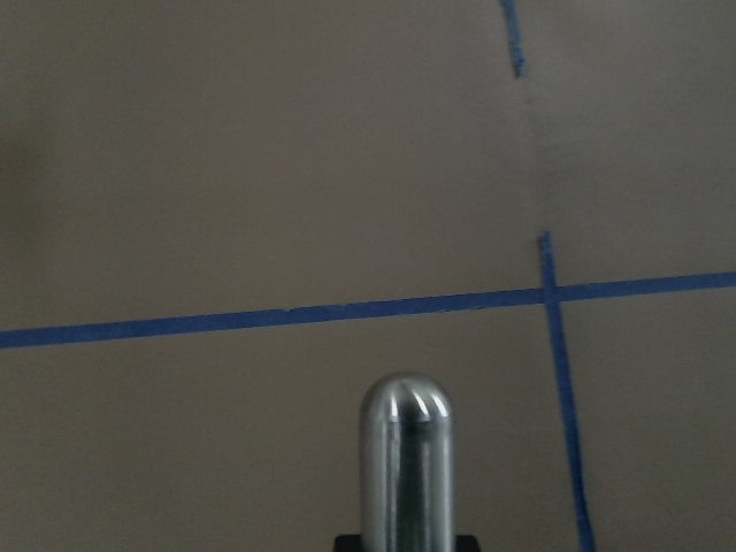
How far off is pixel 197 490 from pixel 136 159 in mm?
196

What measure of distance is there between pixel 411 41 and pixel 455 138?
2.76 inches

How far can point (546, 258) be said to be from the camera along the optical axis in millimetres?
341

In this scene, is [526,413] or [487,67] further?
[487,67]

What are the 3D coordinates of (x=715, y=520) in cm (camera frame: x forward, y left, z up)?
(33.5, -21.9, -15.2)

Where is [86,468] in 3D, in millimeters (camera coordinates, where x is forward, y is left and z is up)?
(297, 157, -105)

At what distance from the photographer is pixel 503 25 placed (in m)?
0.36

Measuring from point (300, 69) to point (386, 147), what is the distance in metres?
0.07

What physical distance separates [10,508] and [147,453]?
0.08 m

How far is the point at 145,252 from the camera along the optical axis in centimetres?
31.4

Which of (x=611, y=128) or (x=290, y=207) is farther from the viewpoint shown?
(x=611, y=128)

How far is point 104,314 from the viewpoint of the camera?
307 millimetres

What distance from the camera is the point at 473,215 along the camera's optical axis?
0.34m

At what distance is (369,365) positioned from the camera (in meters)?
0.32

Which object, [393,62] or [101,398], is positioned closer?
[101,398]

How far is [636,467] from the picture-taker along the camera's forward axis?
0.33 meters

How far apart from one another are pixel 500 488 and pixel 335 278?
0.527ft

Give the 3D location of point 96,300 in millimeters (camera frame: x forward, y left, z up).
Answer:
(307, 157, -12)

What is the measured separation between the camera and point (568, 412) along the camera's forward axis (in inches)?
13.07

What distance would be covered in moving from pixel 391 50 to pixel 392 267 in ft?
0.47

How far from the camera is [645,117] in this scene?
0.36 meters
